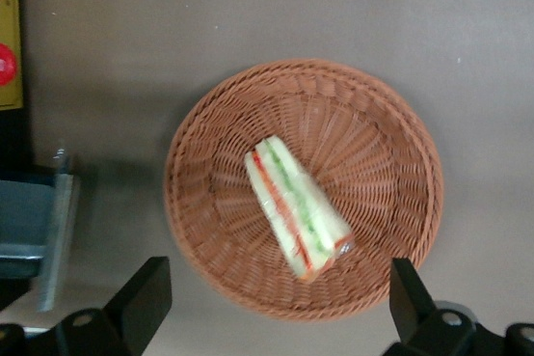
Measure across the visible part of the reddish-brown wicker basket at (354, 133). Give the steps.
Real span ≈ 28.8 cm
Edges: (209, 280), (399, 95)
Apparent span = sqrt((399 - 209)^2 + (280 - 95)^2) = 265 px
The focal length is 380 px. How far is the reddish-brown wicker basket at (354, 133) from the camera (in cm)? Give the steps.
Depth = focal length * real span / apparent span = 380 * 28.8 / 265 = 41.3 cm
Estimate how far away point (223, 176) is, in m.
0.432
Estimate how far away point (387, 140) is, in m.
0.415
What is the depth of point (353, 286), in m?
0.433
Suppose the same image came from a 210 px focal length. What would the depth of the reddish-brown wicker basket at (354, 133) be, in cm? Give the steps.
Depth = focal length * real span / apparent span = 210 * 28.8 / 265 = 22.8 cm
